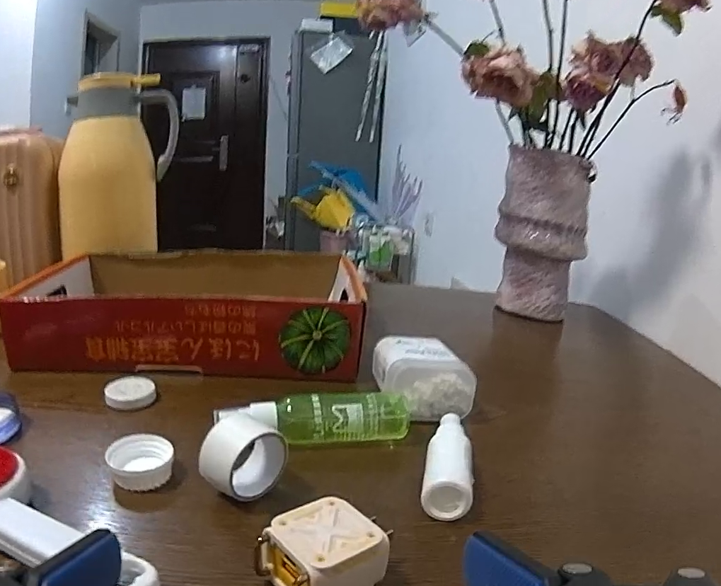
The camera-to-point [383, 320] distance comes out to 65 cm.
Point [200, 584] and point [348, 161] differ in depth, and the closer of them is point [200, 584].
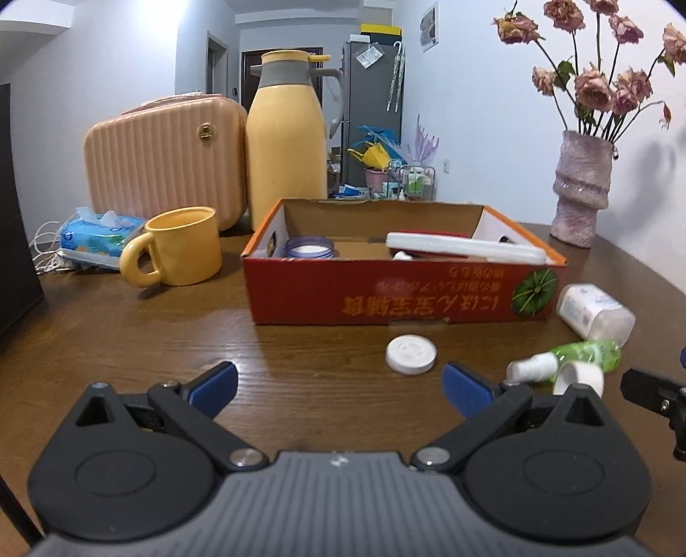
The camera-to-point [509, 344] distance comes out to 28 cm.
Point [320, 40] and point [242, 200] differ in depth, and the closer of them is point [242, 200].
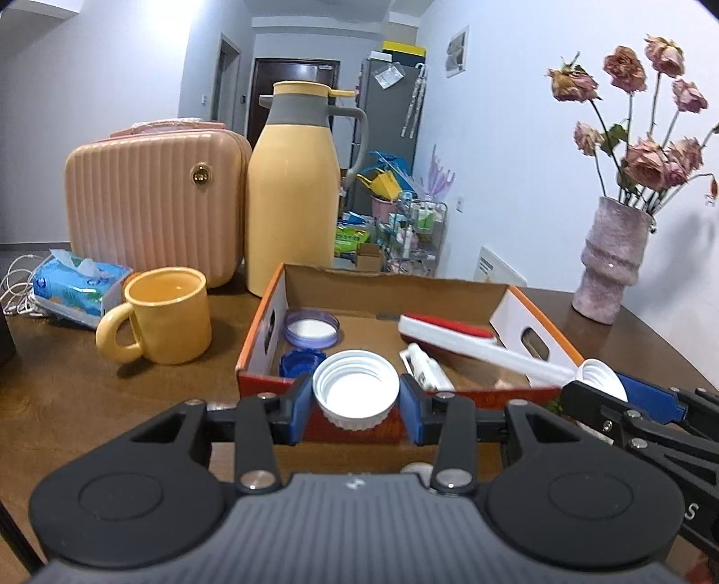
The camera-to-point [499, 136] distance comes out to 138 cm.
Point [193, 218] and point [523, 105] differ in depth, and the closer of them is point [193, 218].
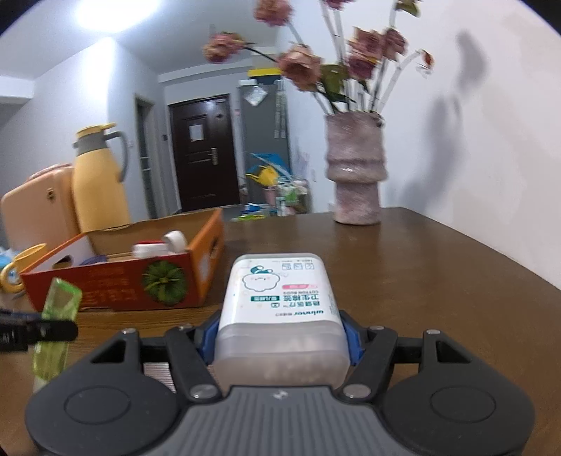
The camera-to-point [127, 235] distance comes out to 48 cm.
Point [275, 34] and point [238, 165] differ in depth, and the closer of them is point [275, 34].
